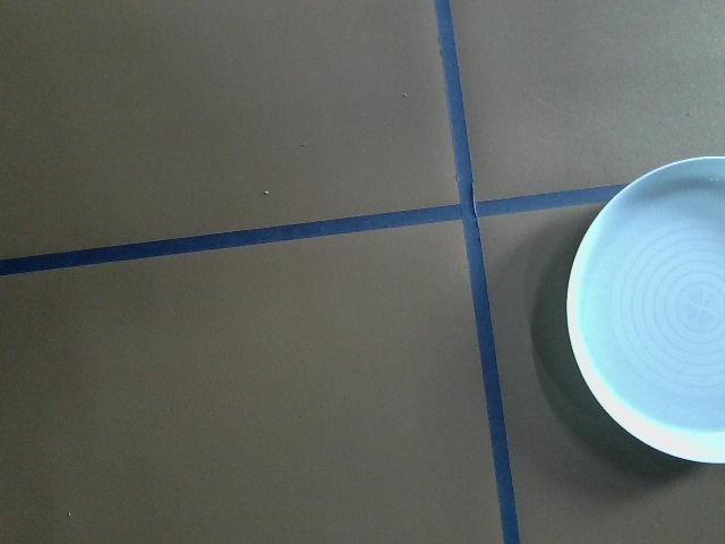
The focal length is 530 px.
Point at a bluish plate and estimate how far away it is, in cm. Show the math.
Location: (663, 323)
Endpoints: (645, 173), (645, 444)
Size in pixels = 444 - 173 = 271 px
Real size ≈ 16.7 cm
Distance from the camera = focal length × real size / size in pixels = 530 × 16.7 / 271 = 32.7 cm
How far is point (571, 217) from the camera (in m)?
0.351
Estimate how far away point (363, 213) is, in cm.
35.1
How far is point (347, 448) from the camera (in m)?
0.346
